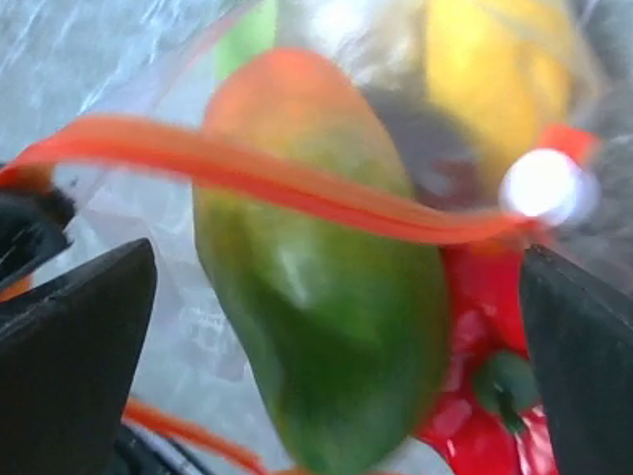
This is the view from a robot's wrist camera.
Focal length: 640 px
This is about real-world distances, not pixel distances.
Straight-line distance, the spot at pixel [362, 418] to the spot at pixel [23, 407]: 8.5 cm.
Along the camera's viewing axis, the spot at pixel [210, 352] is 44.5 cm out.
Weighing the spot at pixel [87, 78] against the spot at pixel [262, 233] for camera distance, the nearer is the spot at pixel [262, 233].
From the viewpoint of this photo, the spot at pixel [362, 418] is 16.1 cm away.
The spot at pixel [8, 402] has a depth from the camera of 9.5 cm.
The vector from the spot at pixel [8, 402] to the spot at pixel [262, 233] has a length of 7.2 cm.
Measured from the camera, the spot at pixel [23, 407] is 9.9 cm away.
